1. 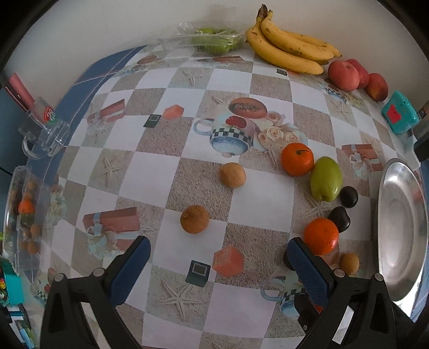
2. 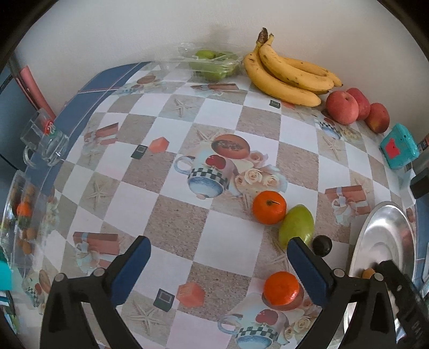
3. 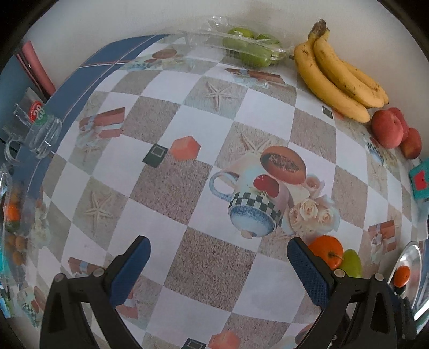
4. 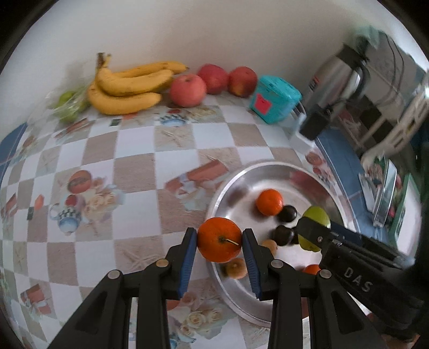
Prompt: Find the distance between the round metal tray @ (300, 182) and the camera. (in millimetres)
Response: approximately 248 mm

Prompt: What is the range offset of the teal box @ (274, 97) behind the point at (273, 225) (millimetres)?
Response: approximately 46 mm

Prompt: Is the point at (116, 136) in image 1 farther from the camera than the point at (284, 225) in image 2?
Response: yep

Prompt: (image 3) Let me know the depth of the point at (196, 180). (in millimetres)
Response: approximately 154 mm

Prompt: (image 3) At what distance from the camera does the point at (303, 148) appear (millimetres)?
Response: approximately 166 mm

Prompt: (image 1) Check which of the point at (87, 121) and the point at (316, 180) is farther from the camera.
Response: the point at (87, 121)

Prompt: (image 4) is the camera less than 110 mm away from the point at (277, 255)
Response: nope

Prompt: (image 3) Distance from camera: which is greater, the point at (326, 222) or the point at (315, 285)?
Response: the point at (326, 222)

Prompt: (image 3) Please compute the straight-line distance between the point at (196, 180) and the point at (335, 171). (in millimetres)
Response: approximately 161 mm

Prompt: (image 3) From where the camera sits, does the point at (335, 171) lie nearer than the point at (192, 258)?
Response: nope

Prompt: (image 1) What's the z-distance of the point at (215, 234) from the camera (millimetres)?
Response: approximately 158 mm

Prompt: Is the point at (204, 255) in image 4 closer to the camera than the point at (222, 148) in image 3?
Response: yep

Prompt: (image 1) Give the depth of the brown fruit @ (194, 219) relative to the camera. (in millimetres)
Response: approximately 141 mm

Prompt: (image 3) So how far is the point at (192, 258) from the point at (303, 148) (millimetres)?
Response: approximately 164 mm

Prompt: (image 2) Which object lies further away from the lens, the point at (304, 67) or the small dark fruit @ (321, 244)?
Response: the point at (304, 67)

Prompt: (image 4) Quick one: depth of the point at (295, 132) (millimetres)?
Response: approximately 292 mm

